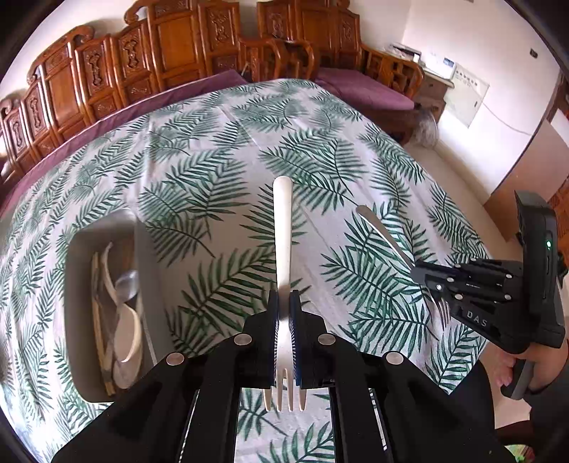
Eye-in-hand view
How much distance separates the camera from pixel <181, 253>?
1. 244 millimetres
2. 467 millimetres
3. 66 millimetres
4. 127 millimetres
1

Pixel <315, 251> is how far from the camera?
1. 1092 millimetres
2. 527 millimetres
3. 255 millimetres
3

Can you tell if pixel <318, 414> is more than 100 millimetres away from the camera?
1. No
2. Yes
2

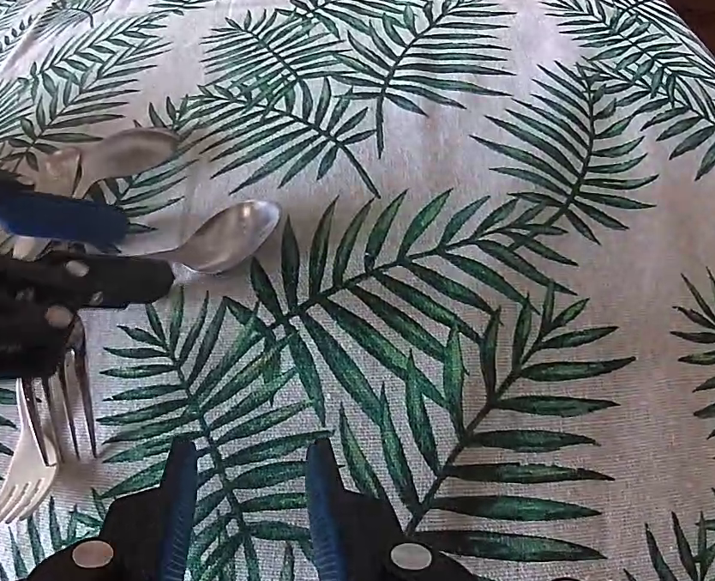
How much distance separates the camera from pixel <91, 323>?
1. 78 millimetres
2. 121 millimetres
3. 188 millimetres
3

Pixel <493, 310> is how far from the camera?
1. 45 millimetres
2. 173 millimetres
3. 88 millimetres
2

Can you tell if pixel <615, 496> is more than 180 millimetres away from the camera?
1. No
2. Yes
1

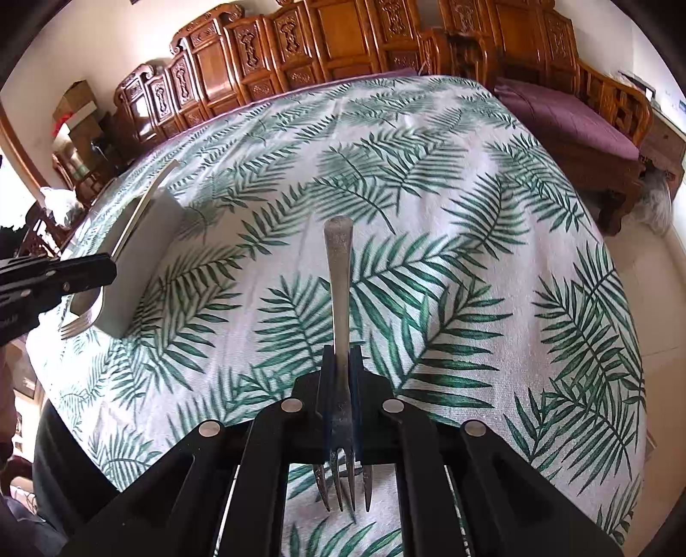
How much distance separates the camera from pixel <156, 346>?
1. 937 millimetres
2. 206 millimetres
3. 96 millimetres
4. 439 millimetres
2

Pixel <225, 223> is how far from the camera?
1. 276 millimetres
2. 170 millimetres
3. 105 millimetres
1

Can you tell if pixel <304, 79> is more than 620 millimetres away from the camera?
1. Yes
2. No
1

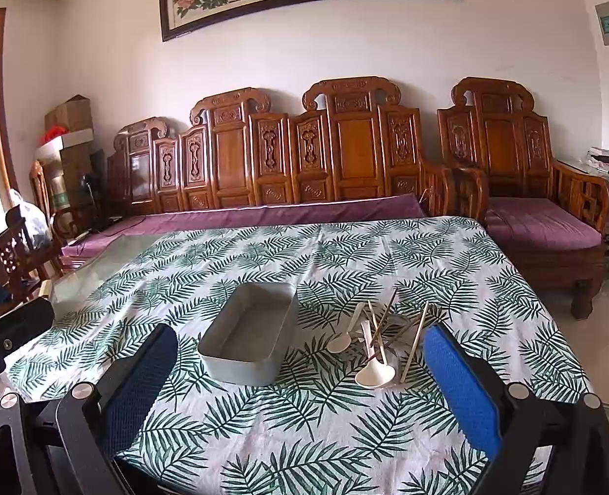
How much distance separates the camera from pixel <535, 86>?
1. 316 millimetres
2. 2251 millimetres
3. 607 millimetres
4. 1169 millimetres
4

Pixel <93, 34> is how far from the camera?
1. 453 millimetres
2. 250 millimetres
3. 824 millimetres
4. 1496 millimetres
4

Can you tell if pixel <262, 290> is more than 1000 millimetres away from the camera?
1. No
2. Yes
1

